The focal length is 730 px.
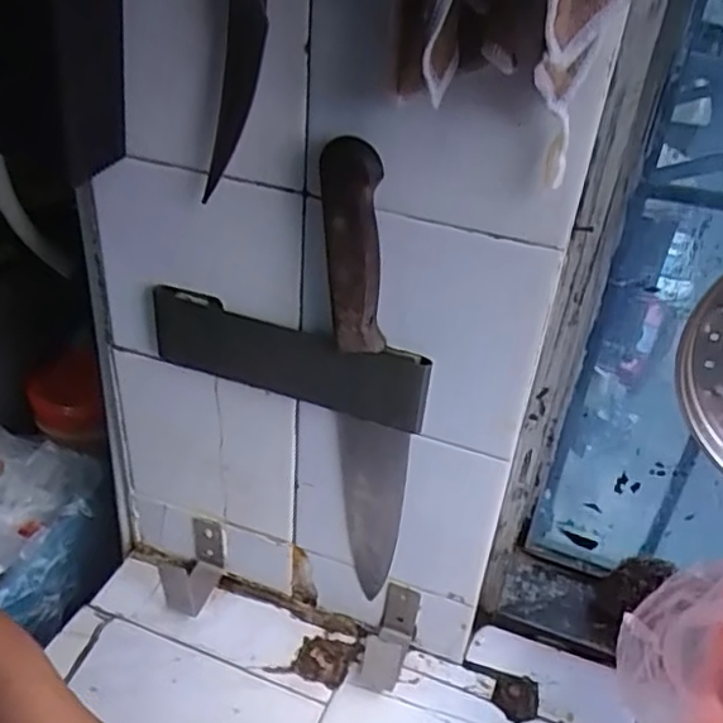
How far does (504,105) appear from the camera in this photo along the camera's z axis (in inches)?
13.87

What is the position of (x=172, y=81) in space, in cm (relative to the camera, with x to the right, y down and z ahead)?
(-10.9, -16.2, 42.4)

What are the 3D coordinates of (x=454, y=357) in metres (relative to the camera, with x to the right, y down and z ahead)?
(0.058, -0.003, 0.461)

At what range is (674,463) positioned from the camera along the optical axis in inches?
23.23

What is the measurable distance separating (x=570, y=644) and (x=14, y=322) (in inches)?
25.05

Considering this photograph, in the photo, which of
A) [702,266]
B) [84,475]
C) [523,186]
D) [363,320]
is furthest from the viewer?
[84,475]

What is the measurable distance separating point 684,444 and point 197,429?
38.1cm

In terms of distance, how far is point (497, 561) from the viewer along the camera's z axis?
601mm

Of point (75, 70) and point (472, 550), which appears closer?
point (75, 70)

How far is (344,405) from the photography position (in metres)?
0.493

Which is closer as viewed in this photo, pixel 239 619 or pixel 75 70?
pixel 75 70

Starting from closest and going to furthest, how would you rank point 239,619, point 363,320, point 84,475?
point 363,320, point 239,619, point 84,475

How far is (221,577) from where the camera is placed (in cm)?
64.9

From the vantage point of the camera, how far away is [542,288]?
1.365ft

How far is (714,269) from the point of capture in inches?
19.37

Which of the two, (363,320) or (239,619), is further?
(239,619)

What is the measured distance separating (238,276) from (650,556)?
421mm

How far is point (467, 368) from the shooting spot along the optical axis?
46.2cm

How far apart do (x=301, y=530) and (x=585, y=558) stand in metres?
0.265

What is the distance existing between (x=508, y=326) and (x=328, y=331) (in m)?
0.117

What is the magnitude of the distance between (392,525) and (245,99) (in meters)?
0.317

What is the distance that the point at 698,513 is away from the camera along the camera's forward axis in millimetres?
599

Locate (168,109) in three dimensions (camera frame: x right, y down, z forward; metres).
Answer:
(-0.114, -0.149, 0.435)
